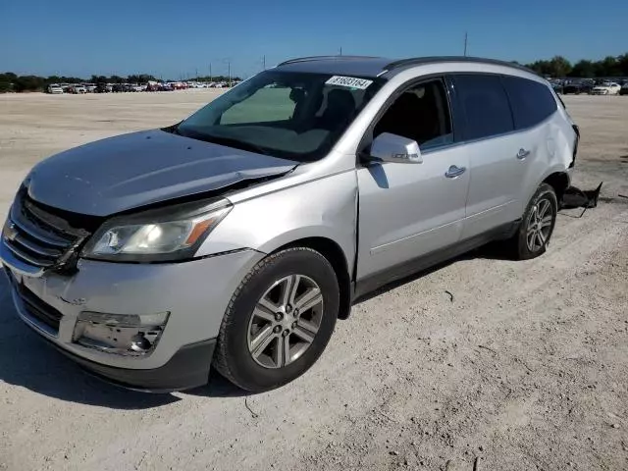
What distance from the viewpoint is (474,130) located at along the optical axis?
165 inches

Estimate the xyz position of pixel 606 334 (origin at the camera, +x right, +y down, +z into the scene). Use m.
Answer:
(2.03, 0.68, 3.85)

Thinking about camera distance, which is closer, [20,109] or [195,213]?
[195,213]

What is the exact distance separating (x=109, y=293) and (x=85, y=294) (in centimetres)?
12

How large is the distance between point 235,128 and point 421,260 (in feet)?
5.31

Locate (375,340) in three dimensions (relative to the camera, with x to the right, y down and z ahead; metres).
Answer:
(0.41, 0.69, 3.68)

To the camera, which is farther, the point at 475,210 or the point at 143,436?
the point at 475,210

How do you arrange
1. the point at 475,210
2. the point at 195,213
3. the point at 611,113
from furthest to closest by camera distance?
1. the point at 611,113
2. the point at 475,210
3. the point at 195,213

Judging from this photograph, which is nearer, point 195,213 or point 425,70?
point 195,213

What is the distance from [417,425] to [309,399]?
0.59 m

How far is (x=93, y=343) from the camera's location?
2629 mm

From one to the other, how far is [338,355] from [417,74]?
6.46ft

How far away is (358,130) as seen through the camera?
11.0 feet

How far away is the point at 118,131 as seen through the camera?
16500 mm

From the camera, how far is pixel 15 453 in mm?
2527

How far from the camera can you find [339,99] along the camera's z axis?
366cm

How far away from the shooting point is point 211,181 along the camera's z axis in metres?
2.80

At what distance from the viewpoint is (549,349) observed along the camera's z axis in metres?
3.61

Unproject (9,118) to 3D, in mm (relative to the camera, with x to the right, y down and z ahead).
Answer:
(-12209, -4699, 22281)

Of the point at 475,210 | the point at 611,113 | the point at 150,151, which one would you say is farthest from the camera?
the point at 611,113

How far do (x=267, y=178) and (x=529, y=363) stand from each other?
199 centimetres

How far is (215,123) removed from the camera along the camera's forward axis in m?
4.09

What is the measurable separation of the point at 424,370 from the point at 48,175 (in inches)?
96.2
